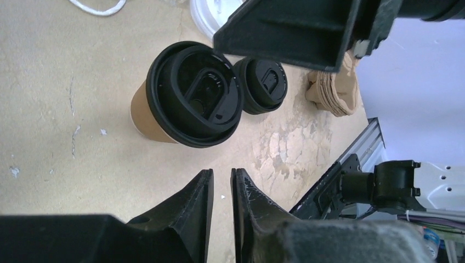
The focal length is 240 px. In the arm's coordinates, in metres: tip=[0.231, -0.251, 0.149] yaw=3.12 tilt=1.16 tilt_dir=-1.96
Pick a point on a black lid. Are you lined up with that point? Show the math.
Black lid: pixel (194, 92)
Where the gripper would land if lowered straight down: (145, 175)
Error right in the image ≈ -0.008 m, after correcting for the viewing angle (in raw pixels, the point is right of the landing spot)
Error up in the image ≈ 0.059 m
Image right, in the arm's axes = (cos(yaw), sin(yaw)) = (cos(3.12), sin(3.12)) = (-1.000, 0.022)
Image up, in the arm's axes = (-sin(yaw), cos(yaw)) = (-0.022, -1.000)
Move = error right · image right + error up · image up = -0.008 · (-1.000, 0.022) + 0.059 · (-0.022, -1.000) = (0.007, -0.059) m
New position = tip + move = (0.231, -0.251) + (0.007, -0.059) = (0.238, -0.310) m
Length of the move = √(0.007² + (-0.059)²) = 0.059 m
Lined up (within 0.02 m)? 0.059 ≥ 0.02, so no
